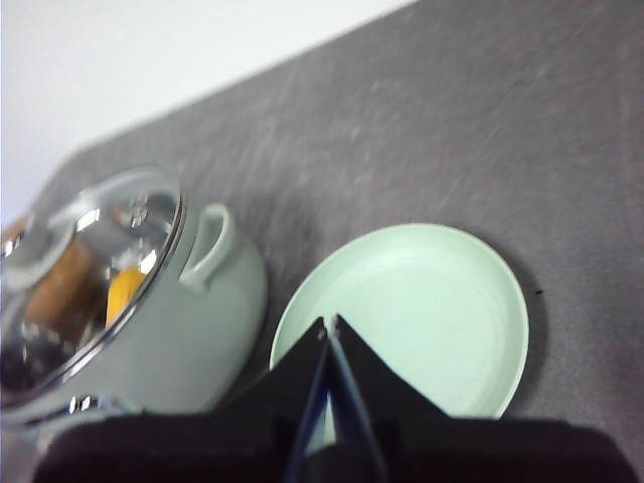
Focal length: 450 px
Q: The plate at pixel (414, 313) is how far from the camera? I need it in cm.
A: It's about 35.6 centimetres away.
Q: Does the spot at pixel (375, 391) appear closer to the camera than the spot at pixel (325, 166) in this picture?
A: yes
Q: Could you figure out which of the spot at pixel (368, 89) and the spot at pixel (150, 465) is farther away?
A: The spot at pixel (368, 89) is the farther one.
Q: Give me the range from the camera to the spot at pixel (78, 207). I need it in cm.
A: Roughly 44.6 centimetres from the viewpoint.
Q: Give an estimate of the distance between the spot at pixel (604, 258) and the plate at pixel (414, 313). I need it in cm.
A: Around 13.7 centimetres.
